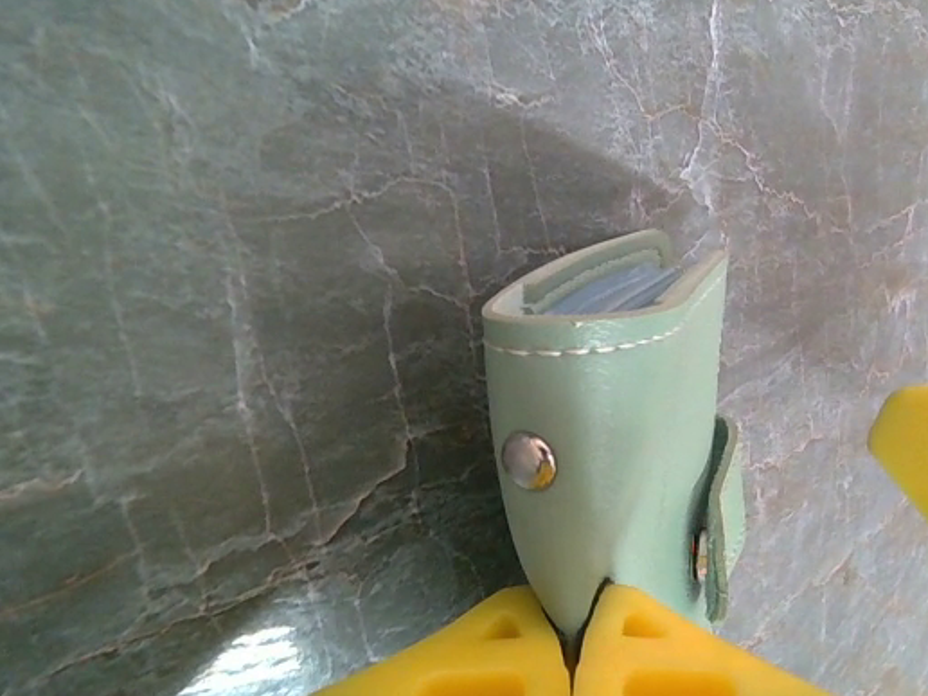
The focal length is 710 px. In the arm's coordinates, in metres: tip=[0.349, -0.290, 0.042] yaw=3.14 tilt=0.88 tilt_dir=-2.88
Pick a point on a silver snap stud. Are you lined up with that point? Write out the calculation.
Silver snap stud: at (527, 461)
Going straight down, the gripper lands at: (433, 561)
Offset right in the image ≈ -0.007 m, ignoring height (the point only appears right of the landing spot because of the viewpoint)
Offset up in the image ≈ 0.027 m
Image right, in the arm's axes = (cos(yaw), sin(yaw)) = (cos(3.14), sin(3.14)) = (-1.000, 0.002)
Image up, in the arm's axes = (-sin(yaw), cos(yaw)) = (-0.002, -1.000)
Move = offset right × image right + offset up × image up = -0.007 × (-1.000, 0.002) + 0.027 × (-0.002, -1.000) = (0.007, -0.027) m
Target = tip + move = (0.349, -0.290) + (0.007, -0.027) = (0.356, -0.317) m
Distance to move = √(0.007² + (-0.027)²) = 0.028 m
Lined up (within 0.02 m)? 0.028 ≥ 0.02, so no
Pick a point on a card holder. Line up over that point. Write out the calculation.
Card holder: at (615, 423)
Going straight down, the gripper lands at: (433, 561)
Offset right in the image ≈ 0.001 m
Offset up in the image ≈ 0.031 m
Image right, in the arm's axes = (cos(yaw), sin(yaw)) = (cos(3.14), sin(3.14)) = (-1.000, 0.002)
Image up, in the arm's axes = (-sin(yaw), cos(yaw)) = (-0.002, -1.000)
Move = offset right × image right + offset up × image up = 0.001 × (-1.000, 0.002) + 0.031 × (-0.002, -1.000) = (-0.001, -0.031) m
Target = tip + move = (0.349, -0.290) + (-0.001, -0.031) = (0.348, -0.321) m
Distance to move = √((-0.001)² + (-0.031)²) = 0.031 m
Already lined up (within 0.02 m)? 0.031 ≥ 0.02, so no
